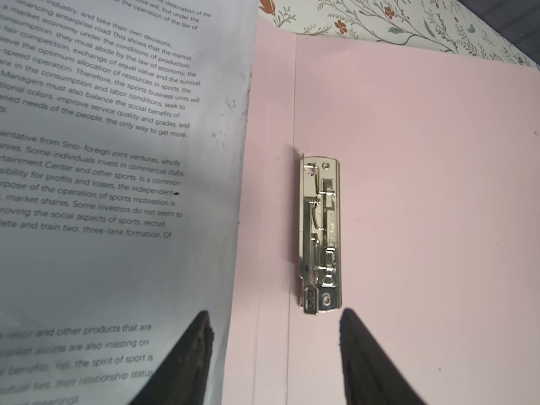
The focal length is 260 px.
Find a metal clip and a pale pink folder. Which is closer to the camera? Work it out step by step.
Metal clip: pixel (321, 297), depth ≈ 16.1 cm
Pale pink folder: pixel (462, 285), depth ≈ 19.2 cm
Depths: 16.1 < 19.2
Closer: metal clip
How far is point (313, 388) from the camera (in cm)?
15.1
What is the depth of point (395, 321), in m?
0.172
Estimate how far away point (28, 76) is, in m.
0.127
